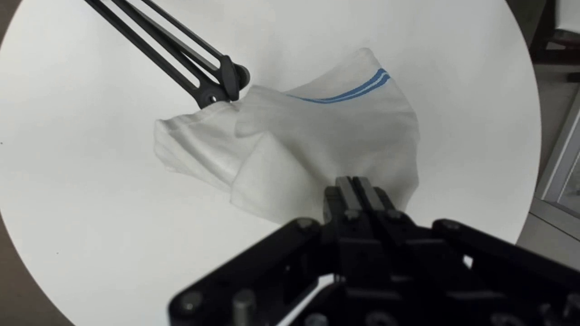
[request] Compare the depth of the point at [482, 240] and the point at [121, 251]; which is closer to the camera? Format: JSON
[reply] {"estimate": "point at [482, 240]"}
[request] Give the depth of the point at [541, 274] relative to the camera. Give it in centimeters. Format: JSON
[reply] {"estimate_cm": 9.8}
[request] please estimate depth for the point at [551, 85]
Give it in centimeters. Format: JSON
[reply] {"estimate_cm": 125.2}
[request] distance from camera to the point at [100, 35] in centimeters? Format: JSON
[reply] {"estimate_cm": 49.7}
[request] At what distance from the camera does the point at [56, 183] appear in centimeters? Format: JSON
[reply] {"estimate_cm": 55.6}
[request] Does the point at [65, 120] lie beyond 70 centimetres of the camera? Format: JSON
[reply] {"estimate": false}
